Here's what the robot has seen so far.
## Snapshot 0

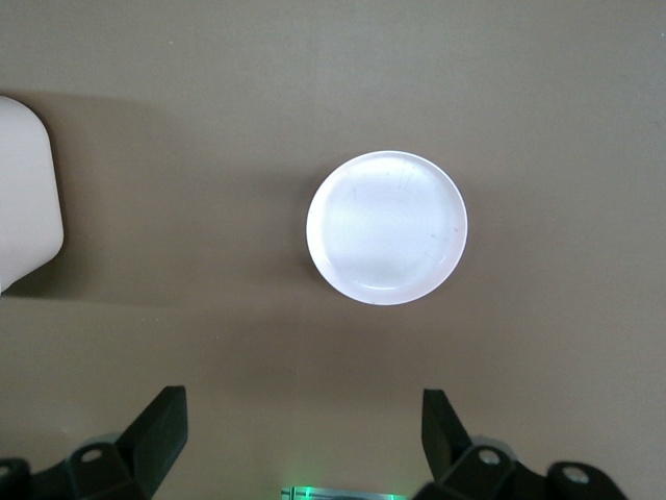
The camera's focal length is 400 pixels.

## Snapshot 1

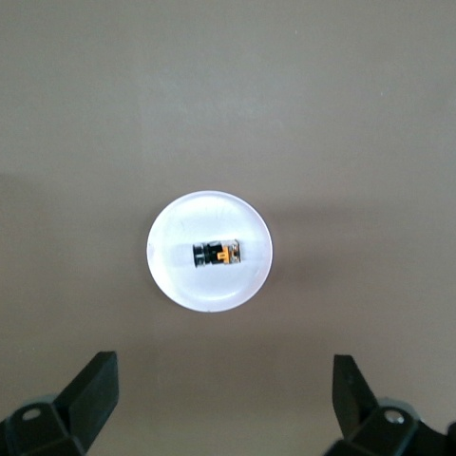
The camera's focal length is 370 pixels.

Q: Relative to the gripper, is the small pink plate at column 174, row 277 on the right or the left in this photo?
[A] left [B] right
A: [A]
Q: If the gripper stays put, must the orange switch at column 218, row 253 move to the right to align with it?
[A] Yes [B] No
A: [A]
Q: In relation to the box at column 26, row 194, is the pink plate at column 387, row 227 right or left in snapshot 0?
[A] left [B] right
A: [B]
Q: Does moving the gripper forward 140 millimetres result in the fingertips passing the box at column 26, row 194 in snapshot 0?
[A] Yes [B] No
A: [B]
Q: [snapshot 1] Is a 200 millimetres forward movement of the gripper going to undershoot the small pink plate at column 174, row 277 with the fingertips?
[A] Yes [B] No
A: [A]
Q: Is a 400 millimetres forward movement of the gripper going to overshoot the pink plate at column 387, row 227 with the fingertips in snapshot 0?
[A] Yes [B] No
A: [A]
